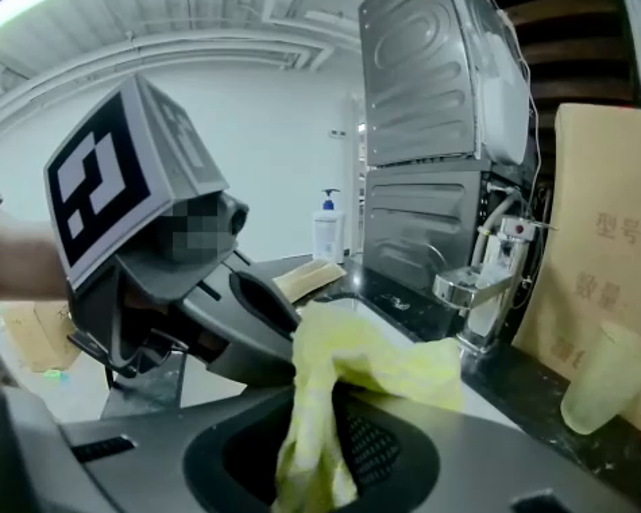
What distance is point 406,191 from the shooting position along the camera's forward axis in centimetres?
66.5

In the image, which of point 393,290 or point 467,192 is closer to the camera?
point 393,290

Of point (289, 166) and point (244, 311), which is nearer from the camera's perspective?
point (244, 311)

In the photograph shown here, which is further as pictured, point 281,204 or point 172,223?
point 281,204

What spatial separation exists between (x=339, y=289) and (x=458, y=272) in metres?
0.260

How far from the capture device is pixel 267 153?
194.2 centimetres

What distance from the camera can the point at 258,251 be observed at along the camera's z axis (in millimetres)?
2146

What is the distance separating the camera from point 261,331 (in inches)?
3.75

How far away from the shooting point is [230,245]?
12.7cm

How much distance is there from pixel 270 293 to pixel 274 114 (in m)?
2.321

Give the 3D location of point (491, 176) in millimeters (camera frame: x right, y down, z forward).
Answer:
(444, -220, 432)

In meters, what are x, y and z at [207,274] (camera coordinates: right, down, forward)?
(-0.056, 0.008, 0.092)

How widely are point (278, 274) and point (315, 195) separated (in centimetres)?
191.3

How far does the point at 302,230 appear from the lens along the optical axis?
2.306 m

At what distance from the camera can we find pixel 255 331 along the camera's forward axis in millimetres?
92

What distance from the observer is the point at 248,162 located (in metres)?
1.893

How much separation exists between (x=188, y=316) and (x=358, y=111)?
2823mm

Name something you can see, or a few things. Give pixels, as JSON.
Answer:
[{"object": "pale yellow cloth", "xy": [366, 358]}]
